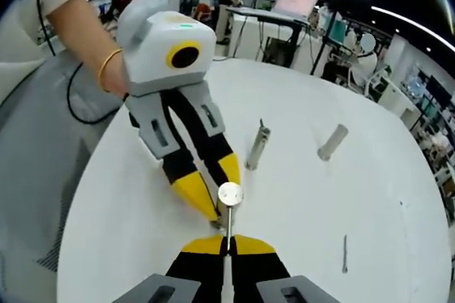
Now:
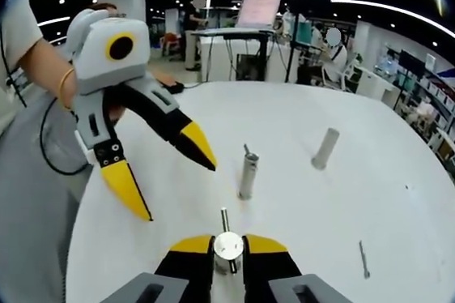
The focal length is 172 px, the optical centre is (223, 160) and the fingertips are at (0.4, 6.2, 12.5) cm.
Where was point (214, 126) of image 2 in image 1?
[234, 98]
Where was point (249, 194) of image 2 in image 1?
[255, 165]
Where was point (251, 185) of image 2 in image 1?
[259, 156]
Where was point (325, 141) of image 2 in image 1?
[334, 136]
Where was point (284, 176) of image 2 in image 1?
[290, 157]
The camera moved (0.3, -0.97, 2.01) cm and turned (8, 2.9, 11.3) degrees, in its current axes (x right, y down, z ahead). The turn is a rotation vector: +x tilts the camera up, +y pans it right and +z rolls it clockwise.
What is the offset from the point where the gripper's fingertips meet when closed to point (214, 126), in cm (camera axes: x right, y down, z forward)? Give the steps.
Same point in image 1: (234, 98)
Lens distortion: small
Without the rotation = (234, 98) rotated by (-8, -2.9, -11.3) degrees = (215, 124)
Parallax in y = 124 - 126 = -2 px, too small to triangulate
Estimated depth: about 30.5 cm
Right of the camera = (x - centre x) * depth / focal length = (214 - 223) * 30.5 / 172 = -1.6 cm
Down from the camera = (y - centre y) * depth / focal length = (126 - 160) * 30.5 / 172 = -6.0 cm
Offset = (right, down, depth) - fingertips = (-1.6, -6.0, 30.5) - (0.4, 6.2, 12.5) = (-2.0, -12.2, 18.0) cm
Between the fingers? no
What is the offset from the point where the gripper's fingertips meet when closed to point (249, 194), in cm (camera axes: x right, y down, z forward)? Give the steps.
Same point in image 1: (255, 165)
Lens distortion: small
Without the rotation = (255, 165) rotated by (-8, -2.9, -11.3) degrees = (249, 183)
Parallax in y = 183 - 194 = -11 px
Pixels from centre = 183 - 160 = 23 px
Depth = (focal length * move down - pixels from centre * move ahead) / parallax = (172 * (-0.97) - 23 * 2.01) / (-11) = (-166.84 - 46.23) / (-11) = -213.07 / (-11) = 19.4 cm
Right of the camera = (x - centre x) * depth / focal length = (249 - 223) * 19.4 / 172 = 2.9 cm
Down from the camera = (y - centre y) * depth / focal length = (194 - 160) * 19.4 / 172 = 3.8 cm
Offset = (right, down, depth) - fingertips = (2.9, 3.8, 19.4) - (0.4, 6.2, 12.5) = (2.5, -2.4, 6.9) cm
Between the fingers? no
